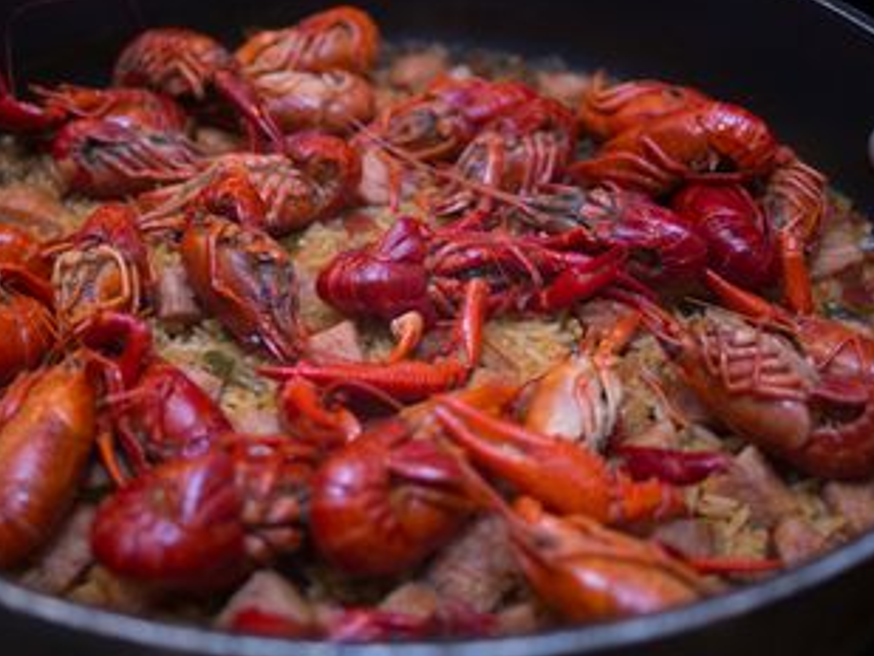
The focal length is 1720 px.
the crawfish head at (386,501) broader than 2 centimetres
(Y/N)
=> Y
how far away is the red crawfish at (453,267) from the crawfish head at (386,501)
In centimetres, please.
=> 10.5 centimetres
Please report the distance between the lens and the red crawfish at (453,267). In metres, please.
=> 0.484 metres
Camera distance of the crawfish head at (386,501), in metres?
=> 0.396 metres
